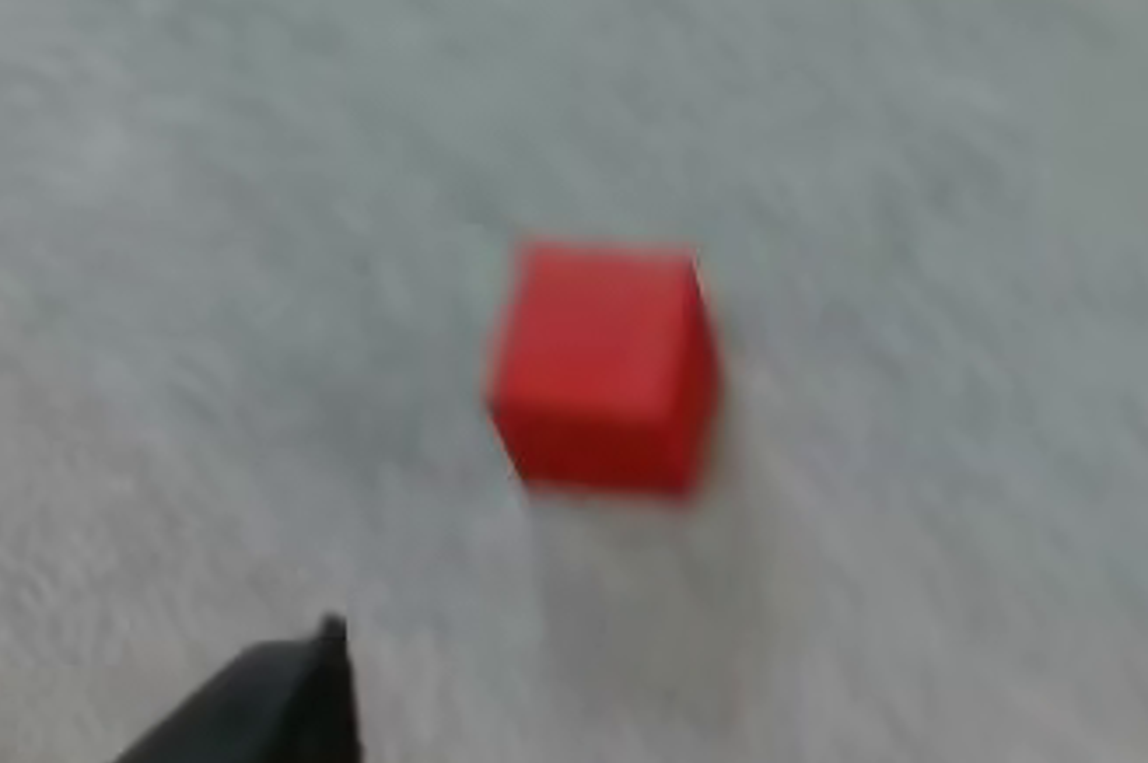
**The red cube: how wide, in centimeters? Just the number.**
5

